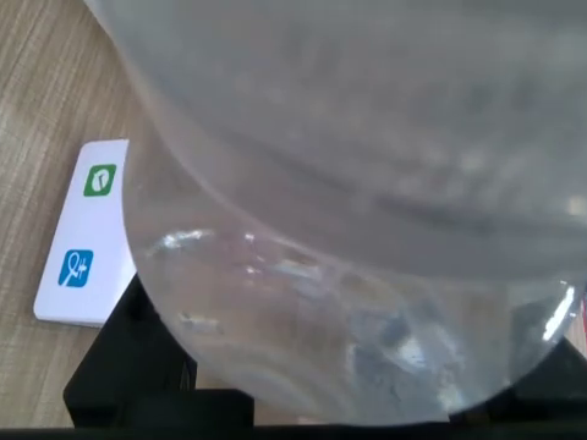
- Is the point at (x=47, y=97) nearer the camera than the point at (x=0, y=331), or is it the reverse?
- The point at (x=0, y=331), by the look of it.
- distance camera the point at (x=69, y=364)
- About 19.3 centimeters.
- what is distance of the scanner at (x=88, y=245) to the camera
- It's 18.0 centimeters away.
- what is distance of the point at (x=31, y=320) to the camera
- Close to 17.5 centimeters.
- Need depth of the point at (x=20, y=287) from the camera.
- 17.1 centimeters from the camera.
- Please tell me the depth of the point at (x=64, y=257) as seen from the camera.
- The camera is 18.0 centimeters from the point at (x=64, y=257).
